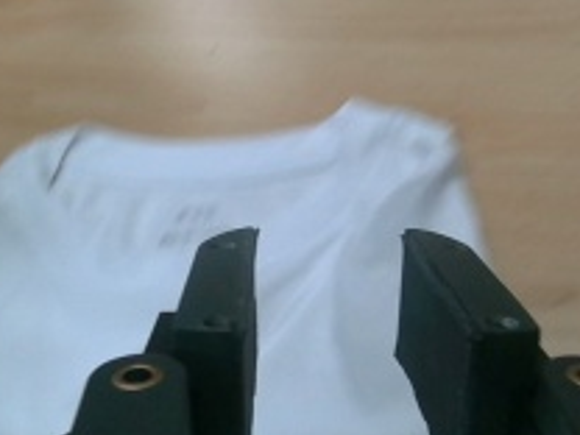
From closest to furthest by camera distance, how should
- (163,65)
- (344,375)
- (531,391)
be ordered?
(531,391), (344,375), (163,65)

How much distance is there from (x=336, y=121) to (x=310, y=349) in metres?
0.095

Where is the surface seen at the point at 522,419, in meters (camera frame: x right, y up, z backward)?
(0.029, -0.025, -0.075)

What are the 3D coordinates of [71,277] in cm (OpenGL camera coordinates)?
(-8.3, -2.3, -22.6)

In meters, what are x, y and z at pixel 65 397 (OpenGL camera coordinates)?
(-0.074, -0.059, -0.196)

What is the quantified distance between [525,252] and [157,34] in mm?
207

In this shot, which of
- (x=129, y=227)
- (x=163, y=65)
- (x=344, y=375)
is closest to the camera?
(x=344, y=375)

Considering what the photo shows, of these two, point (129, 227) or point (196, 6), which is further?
point (196, 6)

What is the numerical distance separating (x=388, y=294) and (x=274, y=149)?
0.079 meters

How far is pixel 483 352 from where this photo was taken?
0.073 metres

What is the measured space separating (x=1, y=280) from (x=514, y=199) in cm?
19.2

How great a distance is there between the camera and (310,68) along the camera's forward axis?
260mm

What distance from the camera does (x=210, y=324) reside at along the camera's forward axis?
0.250 ft

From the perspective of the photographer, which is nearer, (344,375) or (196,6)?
(344,375)

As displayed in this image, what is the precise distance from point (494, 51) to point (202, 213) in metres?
0.129

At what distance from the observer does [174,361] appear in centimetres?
7.2

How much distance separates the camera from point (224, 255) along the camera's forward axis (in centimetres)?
9.7

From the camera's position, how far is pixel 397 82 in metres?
0.242

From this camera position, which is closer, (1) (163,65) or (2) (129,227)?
(2) (129,227)

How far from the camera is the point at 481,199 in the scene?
0.201 metres

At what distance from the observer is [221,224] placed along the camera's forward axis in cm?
22.3

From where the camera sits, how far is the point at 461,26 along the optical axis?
0.252 meters

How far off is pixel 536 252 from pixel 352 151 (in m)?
0.075
